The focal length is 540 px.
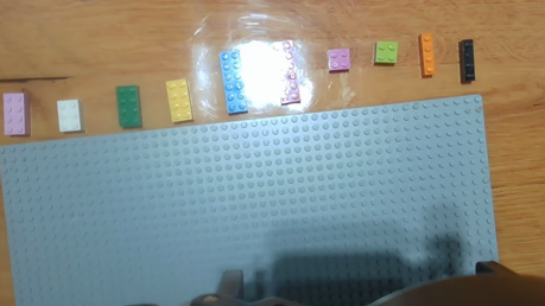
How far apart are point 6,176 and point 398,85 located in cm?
31.9

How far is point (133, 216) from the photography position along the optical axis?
16.70 inches

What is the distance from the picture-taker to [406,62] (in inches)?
16.88

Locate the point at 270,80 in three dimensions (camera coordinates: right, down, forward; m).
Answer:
(-0.002, -0.058, 0.428)

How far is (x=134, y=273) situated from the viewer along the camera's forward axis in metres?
0.424

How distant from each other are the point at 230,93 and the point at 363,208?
13.9 cm

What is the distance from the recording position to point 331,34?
42.9 centimetres

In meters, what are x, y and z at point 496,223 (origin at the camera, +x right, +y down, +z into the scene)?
(0.178, 0.056, 0.429)

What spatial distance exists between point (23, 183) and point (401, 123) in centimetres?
30.4

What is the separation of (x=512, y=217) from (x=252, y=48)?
0.811 ft

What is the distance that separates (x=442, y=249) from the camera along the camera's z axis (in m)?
0.425

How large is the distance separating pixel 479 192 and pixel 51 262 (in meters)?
0.343

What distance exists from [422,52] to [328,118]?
3.50 inches

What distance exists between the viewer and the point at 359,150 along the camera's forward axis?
1.399 feet

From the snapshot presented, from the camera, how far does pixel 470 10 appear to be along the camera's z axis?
429 mm

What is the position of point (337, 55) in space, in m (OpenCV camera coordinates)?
(0.051, -0.077, 0.421)

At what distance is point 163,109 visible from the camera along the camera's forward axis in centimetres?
42.8

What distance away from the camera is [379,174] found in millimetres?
426
